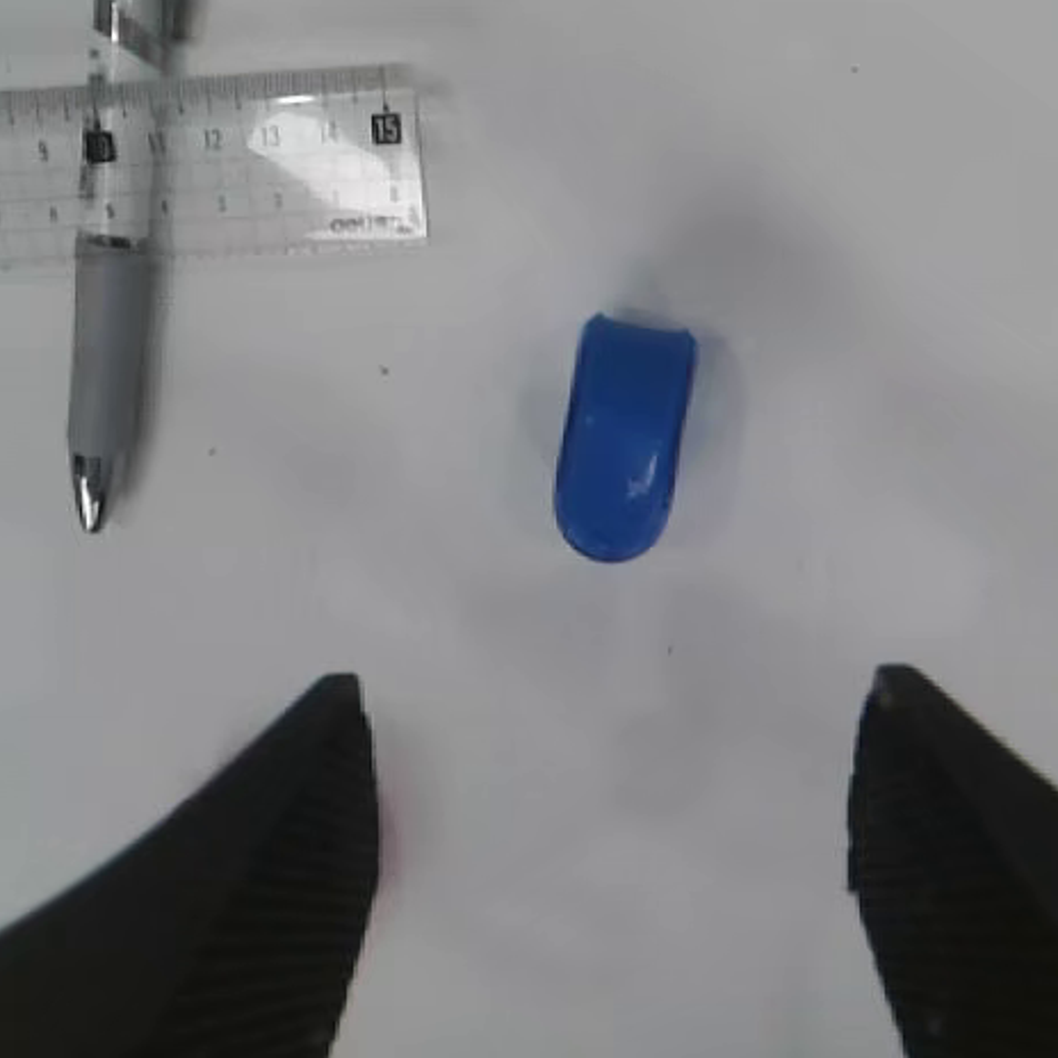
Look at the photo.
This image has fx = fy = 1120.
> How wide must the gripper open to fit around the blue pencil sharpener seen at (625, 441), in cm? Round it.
2
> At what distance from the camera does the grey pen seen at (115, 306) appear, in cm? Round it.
20
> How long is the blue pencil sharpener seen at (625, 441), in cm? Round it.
4
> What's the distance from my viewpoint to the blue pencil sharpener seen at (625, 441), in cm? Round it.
18
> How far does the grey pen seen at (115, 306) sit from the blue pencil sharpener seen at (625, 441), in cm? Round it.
10
